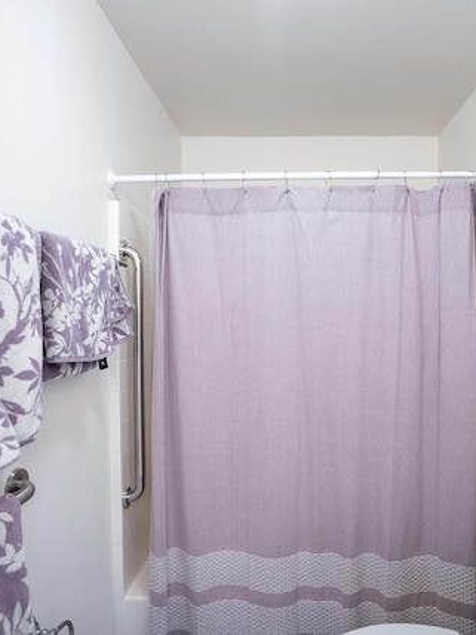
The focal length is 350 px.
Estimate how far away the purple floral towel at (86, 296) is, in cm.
85.1
